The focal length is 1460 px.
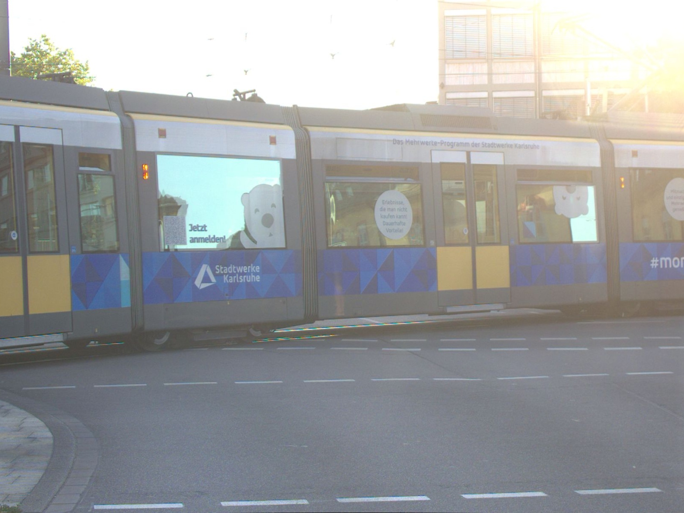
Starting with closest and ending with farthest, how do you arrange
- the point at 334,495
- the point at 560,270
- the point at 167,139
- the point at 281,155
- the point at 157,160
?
the point at 334,495
the point at 167,139
the point at 281,155
the point at 157,160
the point at 560,270

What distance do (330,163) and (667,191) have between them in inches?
278

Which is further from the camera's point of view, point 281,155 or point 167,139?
point 281,155

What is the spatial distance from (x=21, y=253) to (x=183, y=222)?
9.05ft

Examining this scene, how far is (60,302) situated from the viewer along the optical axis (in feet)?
55.0

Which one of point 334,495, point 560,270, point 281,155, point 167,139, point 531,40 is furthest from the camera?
point 531,40

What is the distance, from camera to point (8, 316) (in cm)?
1602

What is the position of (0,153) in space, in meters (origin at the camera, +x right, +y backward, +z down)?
(-4.49, -19.26, -1.34)

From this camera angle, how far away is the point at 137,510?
805 centimetres

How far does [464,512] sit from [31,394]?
7018mm

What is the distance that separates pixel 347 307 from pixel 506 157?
395cm

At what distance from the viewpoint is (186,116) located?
19021mm

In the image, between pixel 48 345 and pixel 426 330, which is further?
pixel 426 330

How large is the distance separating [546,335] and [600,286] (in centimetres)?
332

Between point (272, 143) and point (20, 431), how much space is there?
9246mm

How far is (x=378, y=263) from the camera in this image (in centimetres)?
2106

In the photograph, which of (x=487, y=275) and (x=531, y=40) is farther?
(x=531, y=40)

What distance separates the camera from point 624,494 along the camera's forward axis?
8.66 metres

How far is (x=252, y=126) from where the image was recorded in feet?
64.8

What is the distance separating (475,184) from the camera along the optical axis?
22751 millimetres

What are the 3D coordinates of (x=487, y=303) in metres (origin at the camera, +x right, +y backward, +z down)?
(2.23, -22.44, 0.71)

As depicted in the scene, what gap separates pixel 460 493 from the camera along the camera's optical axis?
877 cm

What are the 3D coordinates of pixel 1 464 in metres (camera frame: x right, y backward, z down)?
(-2.24, -9.67, 1.36)
